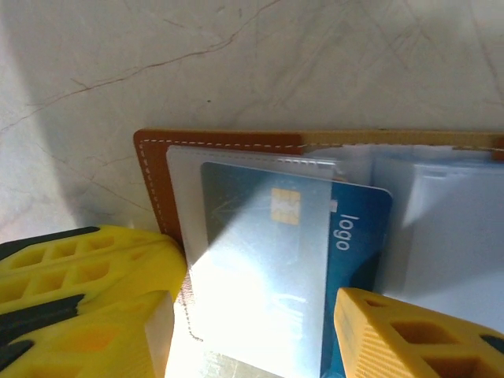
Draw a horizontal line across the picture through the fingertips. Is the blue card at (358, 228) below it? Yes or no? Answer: No.
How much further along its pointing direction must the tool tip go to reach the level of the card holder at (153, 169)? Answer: Looks like 3.1 cm.
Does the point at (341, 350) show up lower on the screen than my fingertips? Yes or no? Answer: Yes.
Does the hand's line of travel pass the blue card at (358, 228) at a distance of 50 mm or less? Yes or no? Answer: Yes.
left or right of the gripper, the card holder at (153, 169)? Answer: From what I can see, left.
